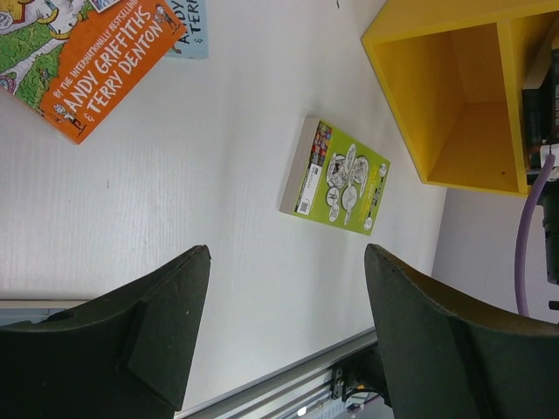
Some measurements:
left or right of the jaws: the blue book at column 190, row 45 Left.
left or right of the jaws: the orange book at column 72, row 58 Left.
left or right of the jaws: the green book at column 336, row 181 Right.
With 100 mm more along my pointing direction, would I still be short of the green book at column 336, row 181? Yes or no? Yes.
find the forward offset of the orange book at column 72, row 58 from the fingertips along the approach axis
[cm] 14.9 cm.
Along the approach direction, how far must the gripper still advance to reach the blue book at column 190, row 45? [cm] 23.7 cm.
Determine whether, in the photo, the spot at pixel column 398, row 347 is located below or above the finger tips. Below.
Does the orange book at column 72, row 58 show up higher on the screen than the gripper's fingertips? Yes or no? Yes.
